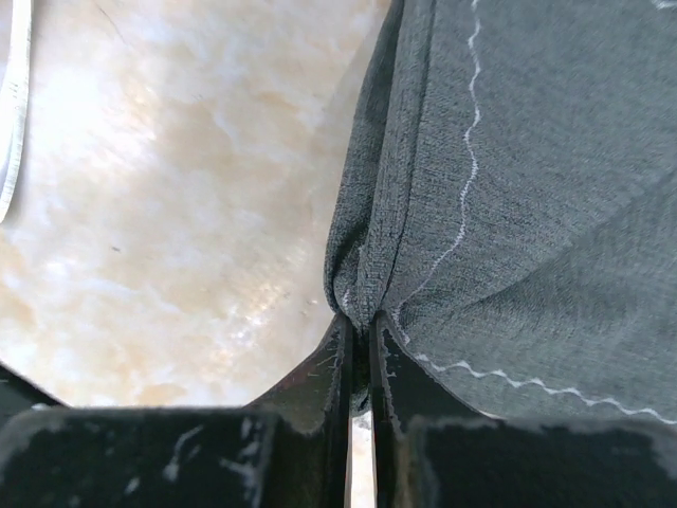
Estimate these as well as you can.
whether the spot at (565, 292) is farther from the viewer than the spot at (204, 463)
True or false?
True

depth of the spot at (51, 77)
220 mm

Where along the depth axis is the spot at (357, 89), counting from the camera?
215 mm

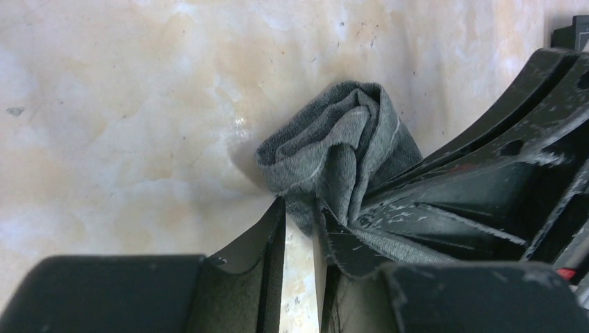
depth of the spot at (155, 81)
125 mm

Where along the depth axis is the spot at (151, 41), counting from the camera?
122 mm

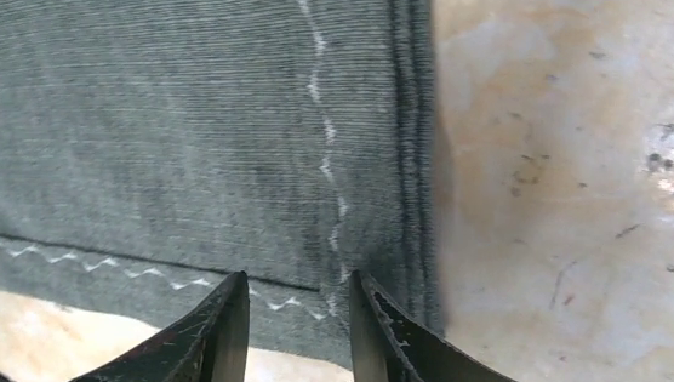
depth of the spot at (283, 138)
149 mm

Where along the depth axis is the spot at (584, 283), counting from the camera?
135 mm

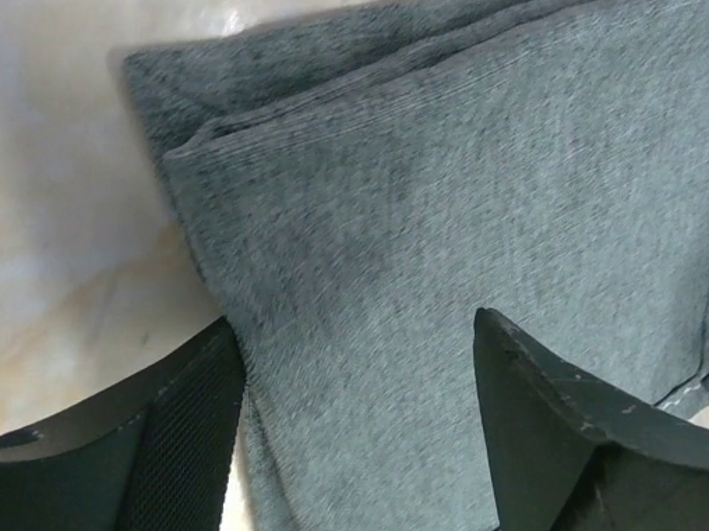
depth of the spot at (341, 36)
134 mm

Where along the depth axis is the spot at (353, 376), counting from the camera?
174 mm

